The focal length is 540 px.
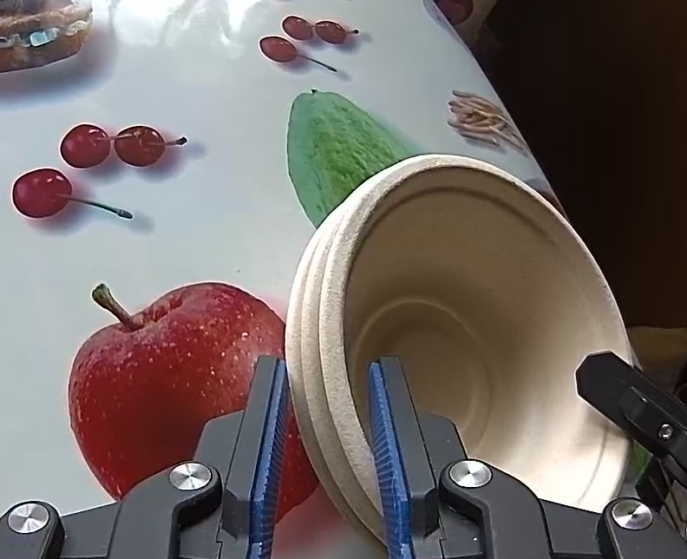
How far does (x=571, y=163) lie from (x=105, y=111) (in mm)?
902

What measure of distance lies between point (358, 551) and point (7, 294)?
0.458 feet

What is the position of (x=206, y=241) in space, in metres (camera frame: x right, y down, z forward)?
(-0.048, -0.013, 0.182)

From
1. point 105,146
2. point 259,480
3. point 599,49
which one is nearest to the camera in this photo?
point 259,480

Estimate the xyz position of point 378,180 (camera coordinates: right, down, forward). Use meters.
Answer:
(0.010, -0.028, 0.147)

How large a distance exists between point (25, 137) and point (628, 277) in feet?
3.106

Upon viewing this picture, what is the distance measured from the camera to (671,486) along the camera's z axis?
11.10 inches

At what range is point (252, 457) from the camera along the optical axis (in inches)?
3.47

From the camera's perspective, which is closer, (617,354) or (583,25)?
(617,354)

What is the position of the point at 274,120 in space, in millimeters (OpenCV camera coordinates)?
(-30, -68, 221)

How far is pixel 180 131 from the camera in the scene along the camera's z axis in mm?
193

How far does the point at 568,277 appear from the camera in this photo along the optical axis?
0.189 metres

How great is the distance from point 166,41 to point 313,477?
0.186 meters

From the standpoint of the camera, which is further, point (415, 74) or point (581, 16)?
point (581, 16)

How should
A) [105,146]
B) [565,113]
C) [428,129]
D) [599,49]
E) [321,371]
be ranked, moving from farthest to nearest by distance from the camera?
[565,113] → [599,49] → [428,129] → [105,146] → [321,371]

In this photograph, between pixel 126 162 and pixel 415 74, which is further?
pixel 415 74

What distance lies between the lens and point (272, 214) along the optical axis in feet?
0.662

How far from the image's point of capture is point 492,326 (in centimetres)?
19.9

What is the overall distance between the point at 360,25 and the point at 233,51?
0.092m

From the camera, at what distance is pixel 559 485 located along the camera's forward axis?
0.166 m

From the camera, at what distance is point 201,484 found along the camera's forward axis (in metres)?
0.079

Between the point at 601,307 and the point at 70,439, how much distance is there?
7.27 inches

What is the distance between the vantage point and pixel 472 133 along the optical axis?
290 millimetres
